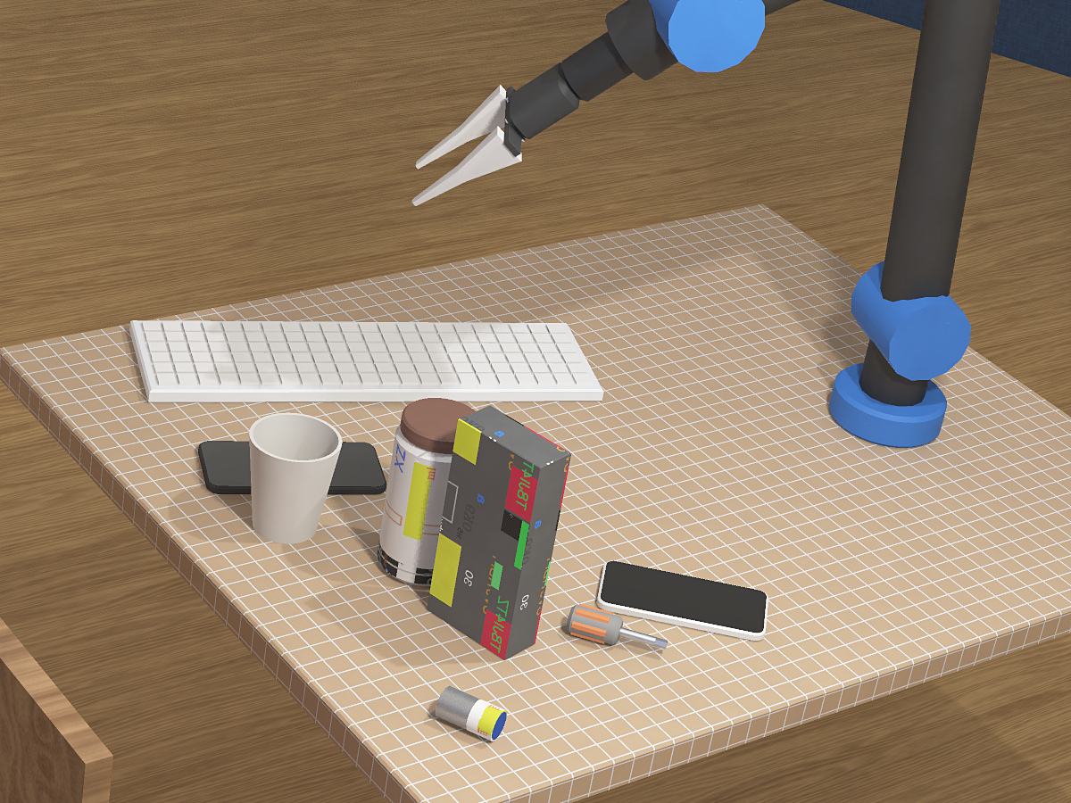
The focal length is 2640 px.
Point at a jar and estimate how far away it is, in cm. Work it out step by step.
Pixel: (418, 488)
Endpoints: (395, 577), (441, 398)
Size in pixels = sqrt((441 - 395)^2 + (577 - 398)^2) = 185 px
Actual size ≈ 15.5 cm
Depth = focal length * actual size / size in pixels = 2640 * 15.5 / 185 = 221.2 cm
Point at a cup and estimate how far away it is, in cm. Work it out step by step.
Pixel: (291, 474)
Endpoints: (295, 413), (295, 542)
Size in pixels = 542 - 413 = 129 px
Actual size ≈ 11.0 cm
Depth = focal length * actual size / size in pixels = 2640 * 11.0 / 129 = 225.1 cm
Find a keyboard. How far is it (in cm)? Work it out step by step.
Pixel: (361, 361)
Endpoints: (137, 361), (586, 361)
Size in pixels = 586 - 137 = 449 px
Actual size ≈ 43.3 cm
Depth = focal length * actual size / size in pixels = 2640 * 43.3 / 449 = 254.6 cm
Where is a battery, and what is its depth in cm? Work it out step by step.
Pixel: (470, 713)
Endpoints: (438, 699), (503, 727)
Size in pixels = sqrt((503 - 438)^2 + (727 - 699)^2) = 71 px
Actual size ≈ 5.5 cm
Depth = focal length * actual size / size in pixels = 2640 * 5.5 / 71 = 204.5 cm
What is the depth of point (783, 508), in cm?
240.4
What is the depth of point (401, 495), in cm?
216.5
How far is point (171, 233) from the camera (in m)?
4.02
